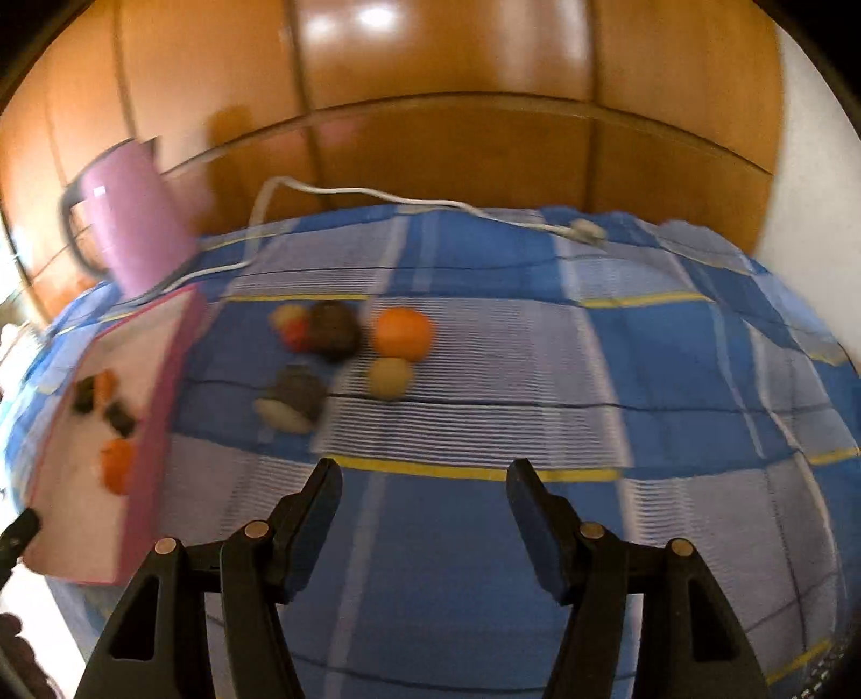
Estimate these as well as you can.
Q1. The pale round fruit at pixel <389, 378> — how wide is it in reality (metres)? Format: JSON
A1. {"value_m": 0.027}

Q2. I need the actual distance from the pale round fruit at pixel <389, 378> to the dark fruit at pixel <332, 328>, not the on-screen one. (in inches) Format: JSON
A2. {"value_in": 2.2}

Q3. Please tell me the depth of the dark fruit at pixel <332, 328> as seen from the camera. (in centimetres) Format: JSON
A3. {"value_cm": 21.6}

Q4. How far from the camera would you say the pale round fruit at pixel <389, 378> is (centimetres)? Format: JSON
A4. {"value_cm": 19.5}

